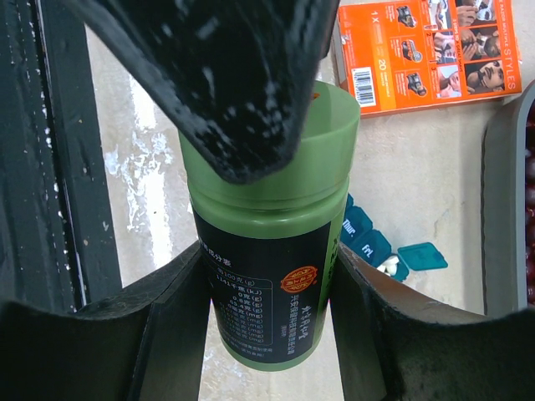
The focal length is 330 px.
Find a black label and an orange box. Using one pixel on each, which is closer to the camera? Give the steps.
Black label: pixel (266, 283), depth ≈ 10.0 cm
Orange box: pixel (410, 54), depth ≈ 30.1 cm
Depths: 10.0 < 30.1
Closer to the camera: black label
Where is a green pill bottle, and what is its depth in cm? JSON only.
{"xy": [270, 231], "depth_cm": 8.7}
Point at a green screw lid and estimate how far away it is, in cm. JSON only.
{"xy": [320, 166], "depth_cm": 7.9}
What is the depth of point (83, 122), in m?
0.293
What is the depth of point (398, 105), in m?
0.301
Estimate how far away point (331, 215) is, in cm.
9.2
